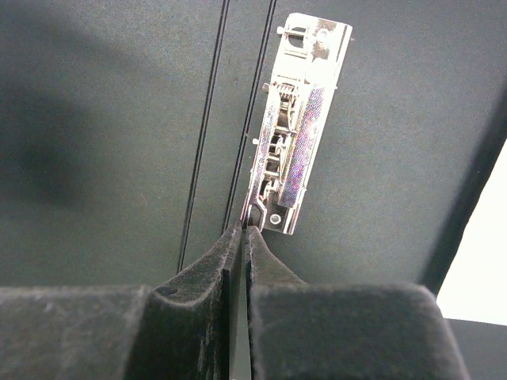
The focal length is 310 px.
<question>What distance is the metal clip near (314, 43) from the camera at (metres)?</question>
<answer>around 0.130 metres</answer>
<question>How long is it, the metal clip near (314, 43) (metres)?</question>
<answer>around 0.096 metres</answer>
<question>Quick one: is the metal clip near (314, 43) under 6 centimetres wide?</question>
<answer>yes</answer>
